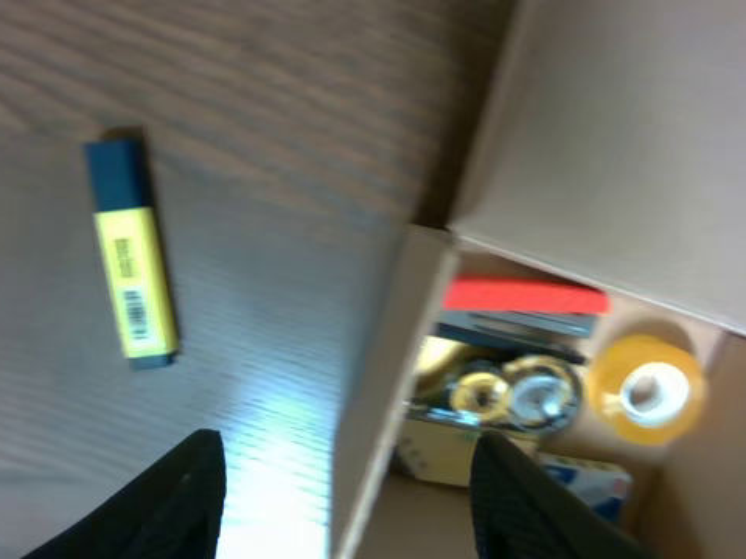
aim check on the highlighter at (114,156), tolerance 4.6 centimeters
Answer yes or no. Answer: no
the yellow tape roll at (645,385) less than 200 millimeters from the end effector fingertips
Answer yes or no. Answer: no
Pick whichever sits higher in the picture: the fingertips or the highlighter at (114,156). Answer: the highlighter at (114,156)
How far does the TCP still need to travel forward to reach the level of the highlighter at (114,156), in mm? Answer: 168 millimeters
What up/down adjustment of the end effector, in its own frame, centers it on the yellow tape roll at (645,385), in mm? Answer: down: 96 millimeters
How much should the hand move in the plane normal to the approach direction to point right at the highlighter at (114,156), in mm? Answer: left: 108 millimeters, then up: 21 millimeters
